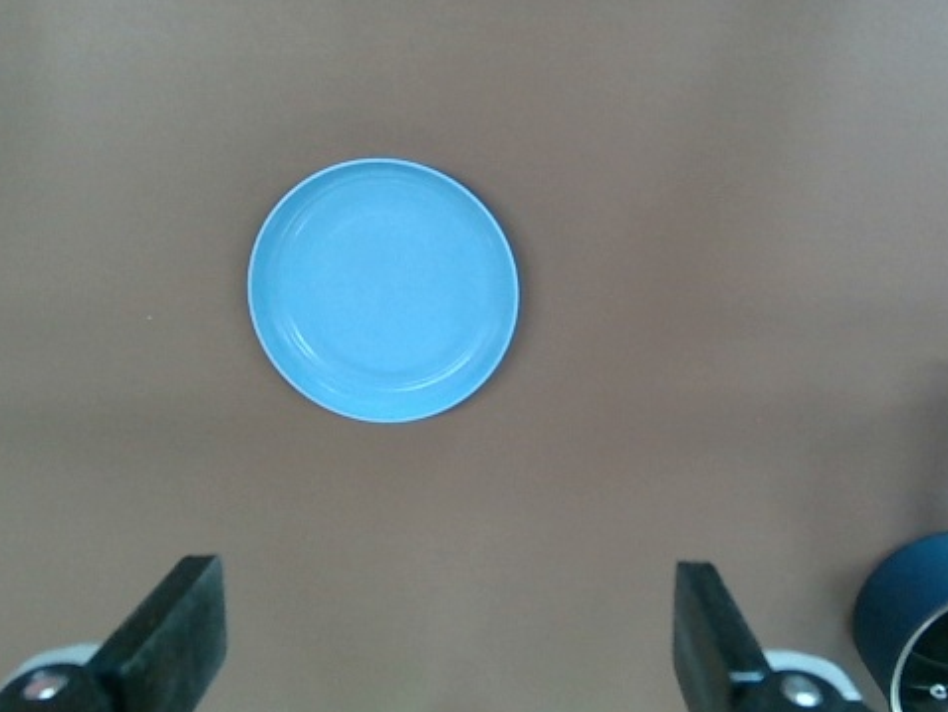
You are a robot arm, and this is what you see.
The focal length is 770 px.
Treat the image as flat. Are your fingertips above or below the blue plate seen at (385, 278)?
below
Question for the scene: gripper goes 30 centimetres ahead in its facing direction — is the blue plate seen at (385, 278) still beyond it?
yes
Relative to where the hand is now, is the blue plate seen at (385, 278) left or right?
left
